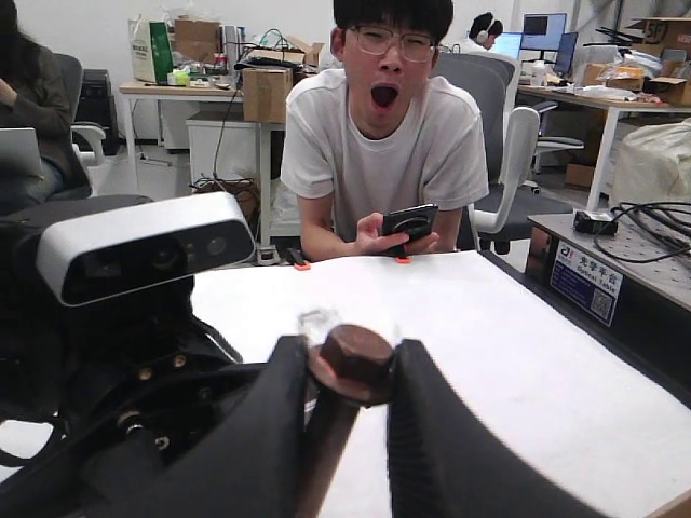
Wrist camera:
Query: 0.43 m — is point (109,353) closer than that to the camera?
A. No
B. Yes
Result: B.
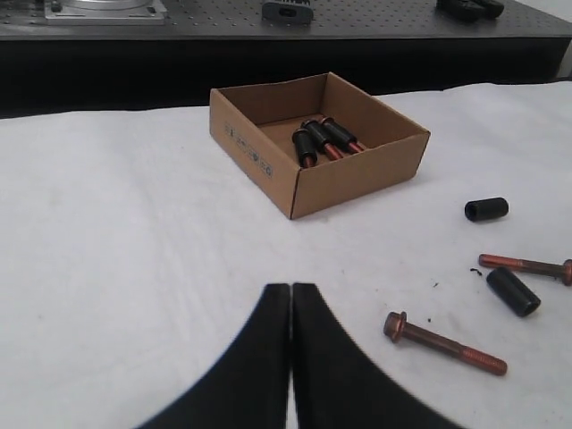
Query: 0.049 m — is point (320,387) closer than that to the camera?
A. No
B. Yes
Result: A.
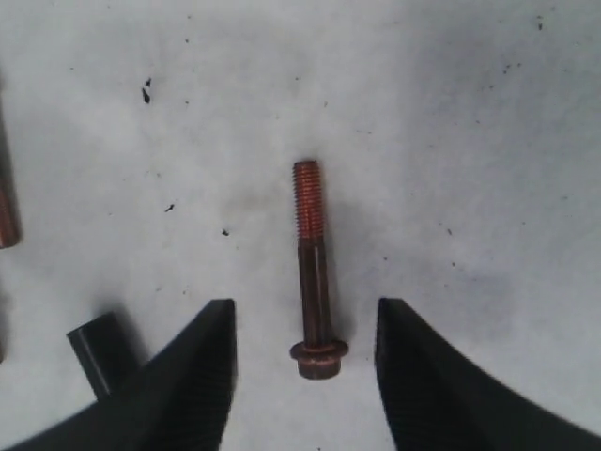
Query: 0.1 m — is point (330,125) closer than that to the camera?
A. Yes
B. No
Result: B.
